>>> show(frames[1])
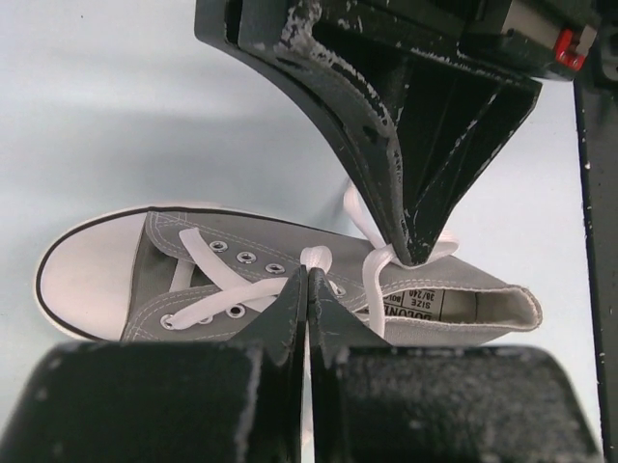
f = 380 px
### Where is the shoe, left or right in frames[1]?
left

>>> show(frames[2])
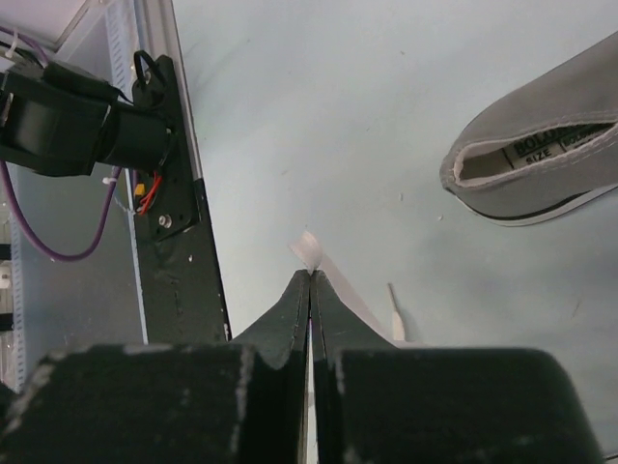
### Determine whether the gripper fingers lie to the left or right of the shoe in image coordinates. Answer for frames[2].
left

